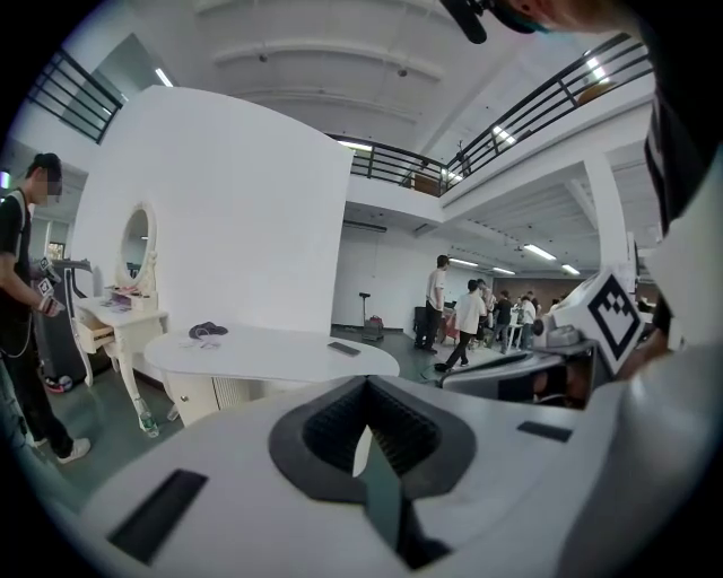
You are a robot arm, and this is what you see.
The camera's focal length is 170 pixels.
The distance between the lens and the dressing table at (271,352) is 83 centimetres.
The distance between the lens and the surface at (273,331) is 118 centimetres.
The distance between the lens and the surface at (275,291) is 123 centimetres.
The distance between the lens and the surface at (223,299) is 118 centimetres.
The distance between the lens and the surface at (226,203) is 115 centimetres.
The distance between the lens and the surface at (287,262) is 123 centimetres.
